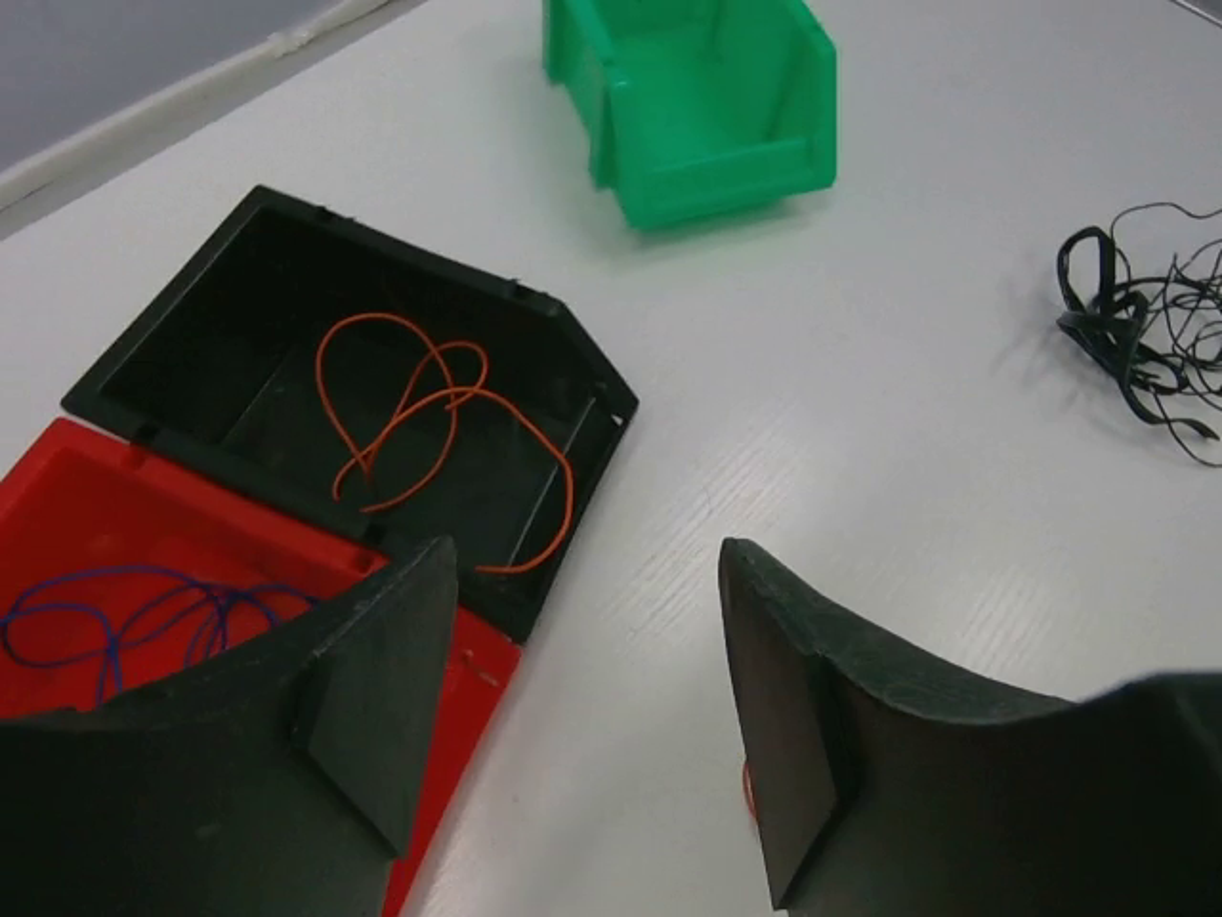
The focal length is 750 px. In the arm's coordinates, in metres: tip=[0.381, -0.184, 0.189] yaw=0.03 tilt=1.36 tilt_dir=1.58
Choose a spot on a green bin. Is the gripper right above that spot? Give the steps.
Green bin: pixel (701, 96)
Spot straight below the gripper: (575, 705)
Gap right in the image ≈ 0.071 m
Gap up in the image ≈ 0.360 m
Image right, in the arm's axes = (cos(yaw), sin(yaw)) = (cos(0.03), sin(0.03)) = (1.000, 0.030)
Image up, in the arm's axes = (-sin(yaw), cos(yaw)) = (-0.030, 1.000)
Move = gap right × image right + gap up × image up = 0.071 × (1.000, 0.030) + 0.360 × (-0.030, 1.000) = (0.060, 0.362) m
Goal = tip + move = (0.381, -0.184) + (0.060, 0.362) = (0.441, 0.178) m
Length of the move = √(0.060² + 0.362²) = 0.367 m
Lined up (within 0.02 m)? 0.367 ≥ 0.02, so no
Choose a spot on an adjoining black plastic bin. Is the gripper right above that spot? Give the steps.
Adjoining black plastic bin: pixel (205, 383)
Spot straight below the gripper: (575, 705)
Gap right in the image ≈ -0.158 m
Gap up in the image ≈ 0.122 m
Image right, in the arm's axes = (cos(yaw), sin(yaw)) = (cos(0.03), sin(0.03)) = (1.000, 0.030)
Image up, in the arm's axes = (-sin(yaw), cos(yaw)) = (-0.030, 1.000)
Move = gap right × image right + gap up × image up = -0.158 × (1.000, 0.030) + 0.122 × (-0.030, 1.000) = (-0.162, 0.117) m
Goal = tip + move = (0.381, -0.184) + (-0.162, 0.117) = (0.219, -0.067) m
Length of the move = √((-0.162)² + 0.117²) = 0.200 m
Lined up (within 0.02 m)? 0.200 ≥ 0.02, so no
